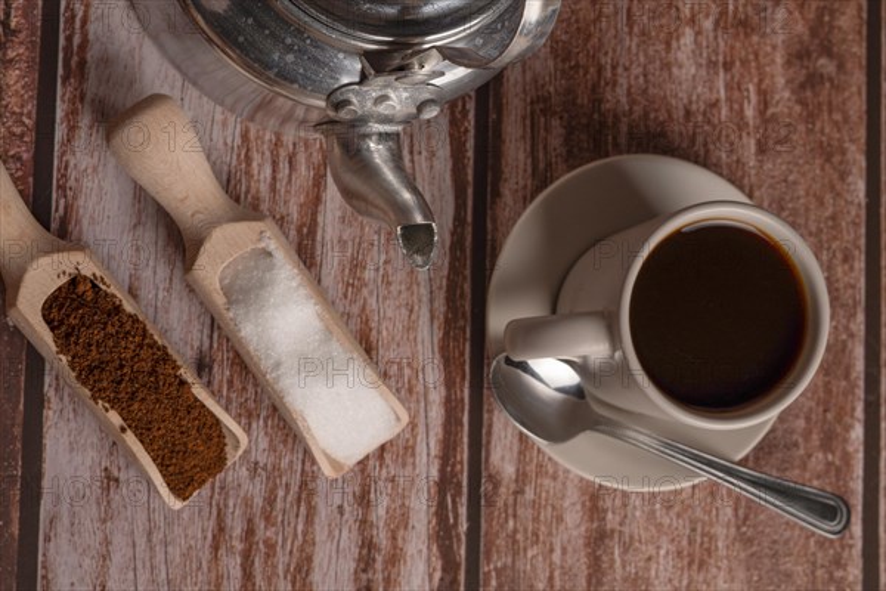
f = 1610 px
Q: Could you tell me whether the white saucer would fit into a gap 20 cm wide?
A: Yep.
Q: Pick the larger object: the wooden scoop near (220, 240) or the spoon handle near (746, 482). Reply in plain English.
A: my pick is the wooden scoop
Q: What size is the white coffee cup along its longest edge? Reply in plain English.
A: It's 10.7 cm long.
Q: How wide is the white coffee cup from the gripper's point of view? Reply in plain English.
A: Around 6.6 cm, I'd say.
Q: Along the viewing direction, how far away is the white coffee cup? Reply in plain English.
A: 52.4 cm.
